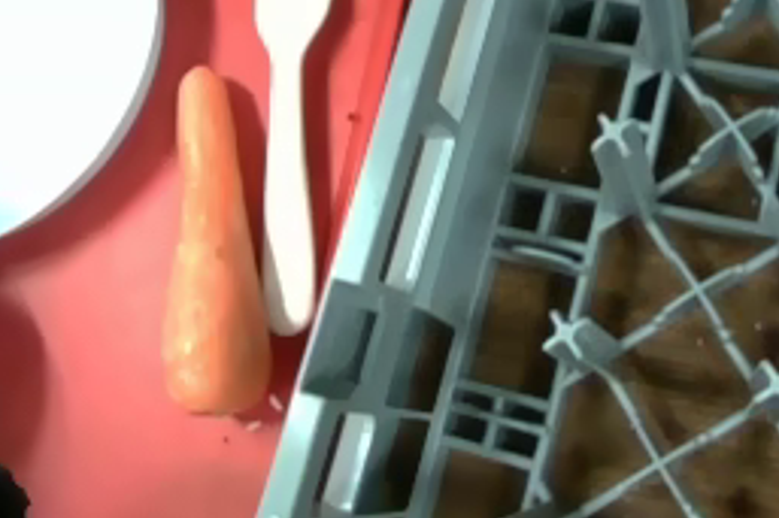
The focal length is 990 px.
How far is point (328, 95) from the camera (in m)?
0.372
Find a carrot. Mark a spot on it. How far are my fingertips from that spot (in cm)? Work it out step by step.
Where the fingertips would meet: at (488, 512), depth ≈ 9.5 cm
Carrot: at (213, 331), depth ≈ 32.4 cm
Forward = object depth - fingertip depth = 32.4 - 9.5 = 22.9 cm
Right of the fingertips ≈ -9.1 cm
Down from the fingertips ≈ 2.5 cm
Distance = √(forward² + right² + down²) = √(22.9² + (-9.1)² + 2.5²) = 24.8 cm
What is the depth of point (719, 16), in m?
0.339
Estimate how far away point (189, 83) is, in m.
0.370
